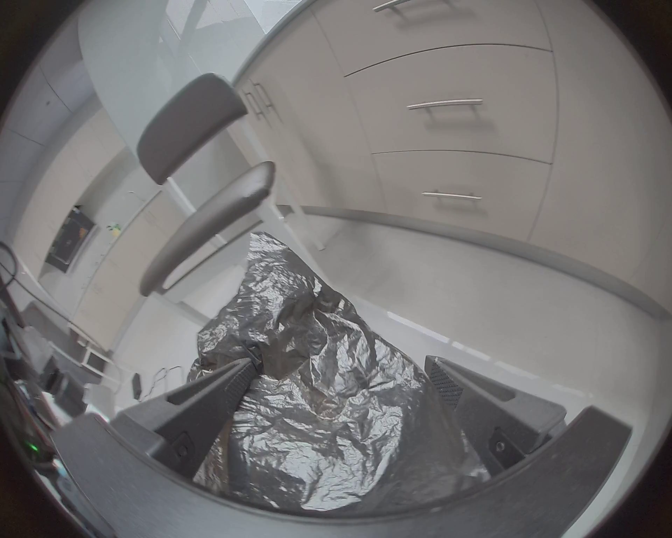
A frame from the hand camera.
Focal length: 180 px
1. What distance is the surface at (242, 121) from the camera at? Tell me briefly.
41.7 centimetres, roughly.
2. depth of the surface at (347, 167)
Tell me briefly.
Roughly 56.4 centimetres from the viewpoint.
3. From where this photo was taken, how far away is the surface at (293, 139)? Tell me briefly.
Maybe 59.0 centimetres.
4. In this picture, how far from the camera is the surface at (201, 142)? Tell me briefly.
Roughly 40.1 centimetres.
